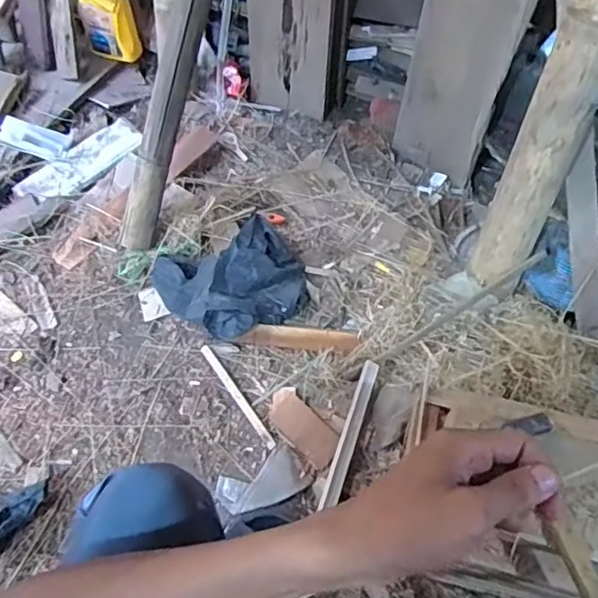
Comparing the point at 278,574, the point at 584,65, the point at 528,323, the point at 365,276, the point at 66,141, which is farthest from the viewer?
the point at 66,141

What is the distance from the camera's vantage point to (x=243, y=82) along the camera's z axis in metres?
1.242

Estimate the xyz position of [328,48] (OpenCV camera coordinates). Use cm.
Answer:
(5.7, -49.6, 113.4)

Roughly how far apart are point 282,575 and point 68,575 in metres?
0.123

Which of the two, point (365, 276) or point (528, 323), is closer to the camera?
point (528, 323)

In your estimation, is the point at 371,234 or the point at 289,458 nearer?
the point at 289,458

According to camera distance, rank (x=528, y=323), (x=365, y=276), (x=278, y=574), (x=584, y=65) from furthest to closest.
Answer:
1. (x=365, y=276)
2. (x=528, y=323)
3. (x=584, y=65)
4. (x=278, y=574)

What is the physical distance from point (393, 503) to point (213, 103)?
1.128m

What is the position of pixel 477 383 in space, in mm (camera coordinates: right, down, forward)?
(248, 118, 814)

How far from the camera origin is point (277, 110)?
124.6 cm

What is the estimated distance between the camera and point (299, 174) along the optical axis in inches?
45.00

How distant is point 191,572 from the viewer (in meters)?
0.302

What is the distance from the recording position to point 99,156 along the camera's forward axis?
115.2 centimetres

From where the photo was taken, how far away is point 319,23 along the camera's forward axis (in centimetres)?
109.9

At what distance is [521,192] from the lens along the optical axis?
838 millimetres

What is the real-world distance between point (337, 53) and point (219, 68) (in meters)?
0.286

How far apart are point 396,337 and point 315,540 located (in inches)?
25.28

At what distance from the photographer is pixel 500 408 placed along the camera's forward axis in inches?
27.84

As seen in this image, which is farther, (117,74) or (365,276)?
(117,74)

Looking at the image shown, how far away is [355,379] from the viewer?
0.900 m

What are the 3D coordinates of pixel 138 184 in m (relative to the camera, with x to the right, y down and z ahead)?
(-0.273, -0.196, 0.970)

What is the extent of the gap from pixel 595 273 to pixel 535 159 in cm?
20.6

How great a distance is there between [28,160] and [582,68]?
1.021 meters
